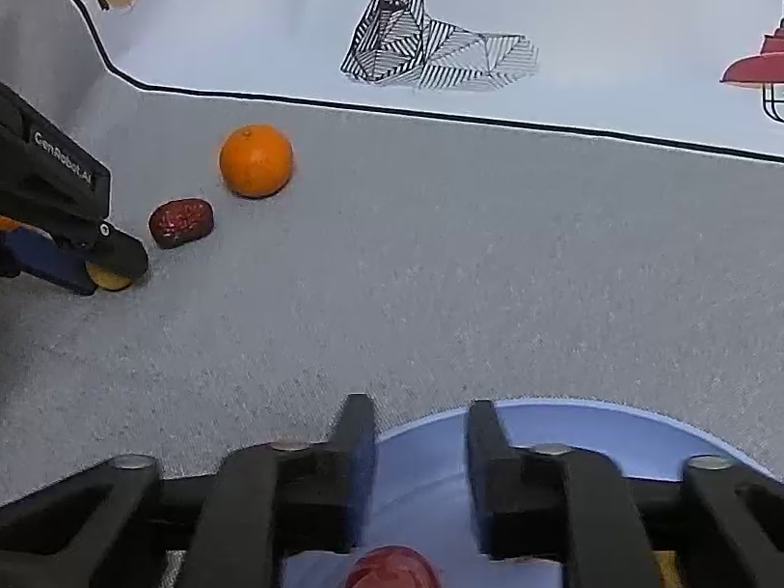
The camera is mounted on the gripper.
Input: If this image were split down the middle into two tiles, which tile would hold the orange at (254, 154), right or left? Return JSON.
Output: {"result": "left"}
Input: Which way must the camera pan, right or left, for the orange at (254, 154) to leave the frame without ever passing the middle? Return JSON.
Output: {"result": "right"}
